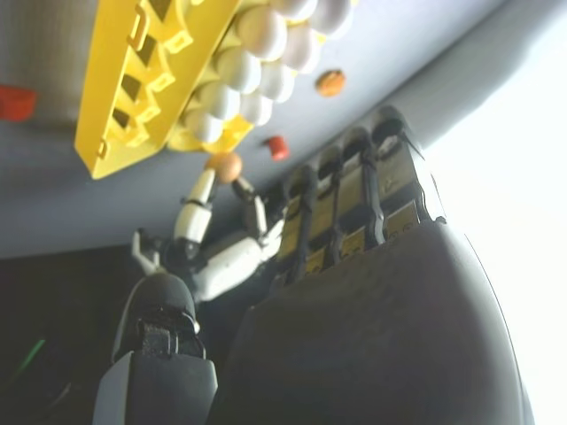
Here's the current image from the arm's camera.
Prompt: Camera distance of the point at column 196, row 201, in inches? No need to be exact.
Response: It's about 15 inches away.

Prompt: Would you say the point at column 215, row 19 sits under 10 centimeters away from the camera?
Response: Nope.

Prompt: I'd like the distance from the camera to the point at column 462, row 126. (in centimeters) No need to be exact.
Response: Maybe 71 centimeters.

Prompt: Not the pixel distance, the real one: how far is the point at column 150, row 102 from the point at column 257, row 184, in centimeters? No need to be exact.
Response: They're about 48 centimeters apart.

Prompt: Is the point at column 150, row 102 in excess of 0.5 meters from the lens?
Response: Nope.

